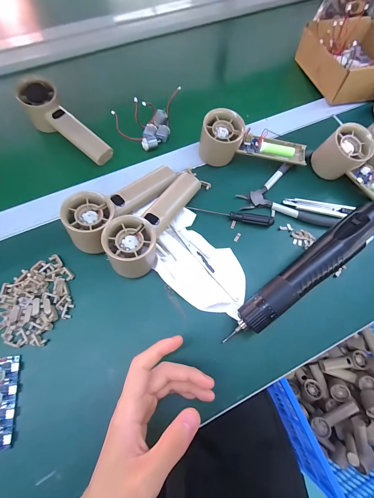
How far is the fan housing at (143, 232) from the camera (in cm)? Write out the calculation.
Opposite edges: (186, 171), (123, 276)
Real size ≈ 15.5 cm
Apparent size = sqrt((186 - 123)^2 + (276 - 171)^2) = 122 px
Focal length ≈ 240 px
Distance from the camera = focal length * real size / apparent size = 240 * 15.5 / 122 = 30.5 cm
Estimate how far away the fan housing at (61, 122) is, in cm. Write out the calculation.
Opposite edges: (21, 80), (99, 166)
Real size ≈ 18.1 cm
Apparent size = sqrt((99 - 21)^2 + (166 - 80)^2) = 116 px
Distance from the camera = focal length * real size / apparent size = 240 * 18.1 / 116 = 37.4 cm
